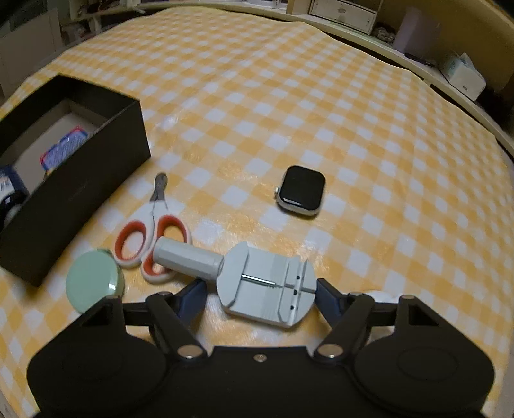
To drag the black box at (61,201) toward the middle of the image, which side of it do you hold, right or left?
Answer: Right.
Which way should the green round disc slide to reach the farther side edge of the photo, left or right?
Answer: Right.
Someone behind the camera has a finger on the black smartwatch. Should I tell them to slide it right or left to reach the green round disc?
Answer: Left.
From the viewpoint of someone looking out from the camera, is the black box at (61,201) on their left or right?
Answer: Left.
